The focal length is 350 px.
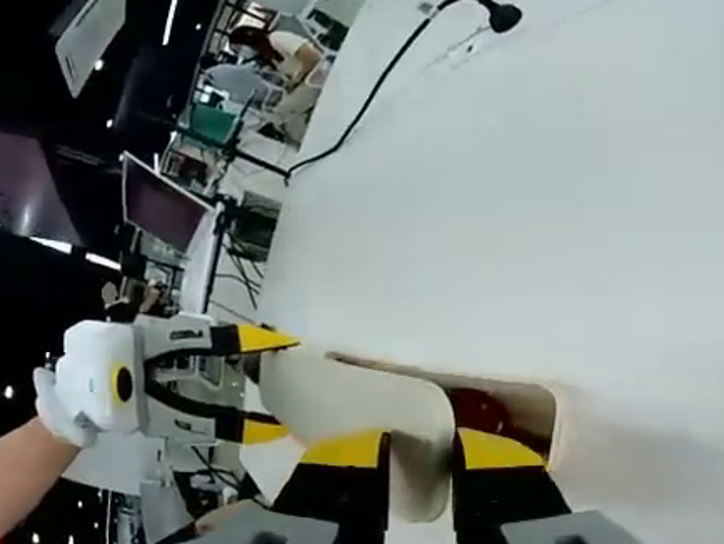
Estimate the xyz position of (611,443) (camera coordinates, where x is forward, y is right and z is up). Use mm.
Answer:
(125, 118, -85)

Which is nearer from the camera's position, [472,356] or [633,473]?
[633,473]

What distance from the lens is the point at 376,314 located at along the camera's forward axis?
322 mm

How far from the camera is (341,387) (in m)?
0.164

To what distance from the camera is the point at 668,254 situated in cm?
12.5

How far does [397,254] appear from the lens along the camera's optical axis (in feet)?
1.042

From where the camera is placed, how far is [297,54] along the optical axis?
1879mm

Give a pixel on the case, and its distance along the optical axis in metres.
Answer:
[362, 402], 0.146 metres

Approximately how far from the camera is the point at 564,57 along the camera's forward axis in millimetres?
206

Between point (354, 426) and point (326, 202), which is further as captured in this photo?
point (326, 202)

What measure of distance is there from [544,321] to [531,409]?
0.051m

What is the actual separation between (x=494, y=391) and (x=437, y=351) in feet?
0.220

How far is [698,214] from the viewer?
11.3 centimetres

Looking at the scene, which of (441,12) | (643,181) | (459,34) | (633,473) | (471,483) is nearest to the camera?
(471,483)

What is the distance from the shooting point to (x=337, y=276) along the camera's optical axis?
1.332 feet

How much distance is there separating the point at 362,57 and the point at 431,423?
684 mm

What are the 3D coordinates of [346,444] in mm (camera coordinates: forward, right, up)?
(100, -6, -53)

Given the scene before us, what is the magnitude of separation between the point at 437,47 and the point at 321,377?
40.6 centimetres
